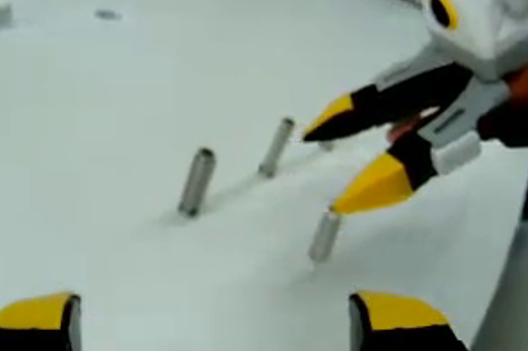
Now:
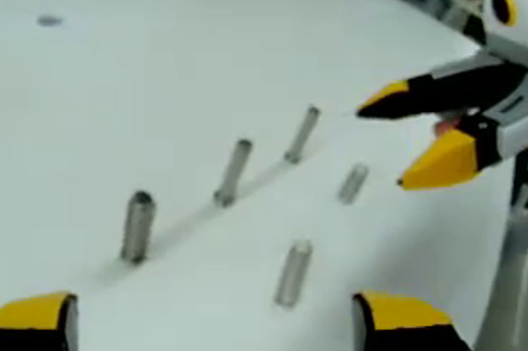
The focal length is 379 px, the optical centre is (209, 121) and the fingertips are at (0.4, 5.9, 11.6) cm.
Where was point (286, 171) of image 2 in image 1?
[319, 154]
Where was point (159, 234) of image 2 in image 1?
[212, 193]
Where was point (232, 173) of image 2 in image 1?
[275, 150]
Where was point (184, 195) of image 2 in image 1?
[236, 161]
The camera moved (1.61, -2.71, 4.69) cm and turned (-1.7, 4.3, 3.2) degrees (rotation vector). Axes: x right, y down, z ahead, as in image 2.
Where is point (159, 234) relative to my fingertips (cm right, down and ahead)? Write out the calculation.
Same point in image 1: (212, 193)
Lens distortion: small
With the camera's turn undone = (212, 193) rotated by (1.7, -4.3, -3.2) degrees = (187, 182)
Disparity in y = 182 - 234 = -52 px
Pixels from centre = 182 - 121 = 61 px
Depth = (focal length * move down - pixels from centre * move ahead) / disparity = (379 * (-2.71) - 61 * 4.69) / (-52) = (-1027.09 - 286.09) / (-52) = -1313.18 / (-52) = 25.3 cm
Right of the camera ~ -3.5 cm
Down from the camera ~ 7.9 cm
From the fingertips = (right, down, depth) - fingertips = (-3.5, 7.9, 25.3) - (0.4, 5.9, 11.6) = (-3.9, 2.0, 13.7) cm
Between the fingers? no
